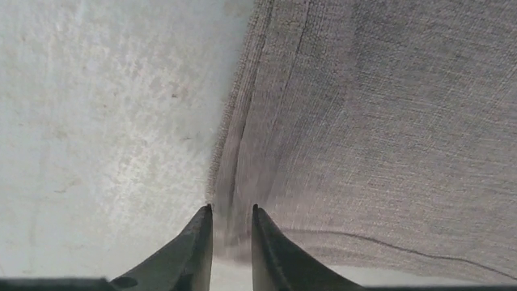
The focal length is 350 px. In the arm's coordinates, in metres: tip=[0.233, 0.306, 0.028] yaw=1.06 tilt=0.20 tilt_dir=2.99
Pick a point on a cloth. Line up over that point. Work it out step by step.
Cloth: at (397, 143)
Going straight down, the gripper lands at: (234, 186)
Gap right in the picture ≈ 0.067 m
Gap up in the picture ≈ 0.028 m
Picture right, in the arm's axes = (cos(yaw), sin(yaw)) = (cos(1.06), sin(1.06)) = (0.489, 0.872)
Picture up, in the arm's axes = (-sin(yaw), cos(yaw)) = (-0.872, 0.489)
Move = gap right · picture right + gap up · picture up = 0.067 · (0.489, 0.872) + 0.028 · (-0.872, 0.489) = (0.008, 0.072) m
Goal = tip + move = (0.233, 0.306) + (0.008, 0.072) = (0.241, 0.378) m
Length of the move = √(0.008² + 0.072²) = 0.072 m
Lined up already (within 0.02 m)? 0.072 ≥ 0.02, so no
